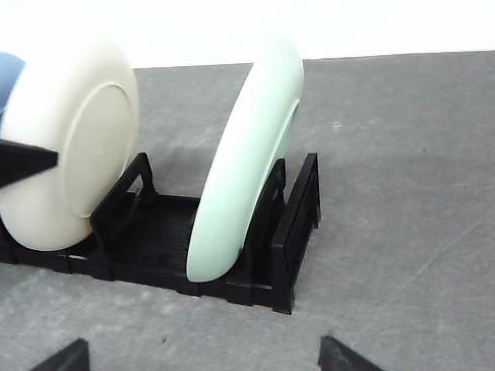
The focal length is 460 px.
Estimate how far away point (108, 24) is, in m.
0.769
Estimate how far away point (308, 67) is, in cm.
67.2
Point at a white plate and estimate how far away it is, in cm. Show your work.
Position in the image: (73, 101)
Edges: (33, 248), (99, 34)
Size in pixels = √((99 - 33)² + (248 - 34)²) = 224 px
Real size ≈ 17.8 cm
Distance from the camera = focal length · real size / size in pixels = 460 · 17.8 / 224 = 36.6 cm
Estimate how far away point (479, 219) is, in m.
0.403
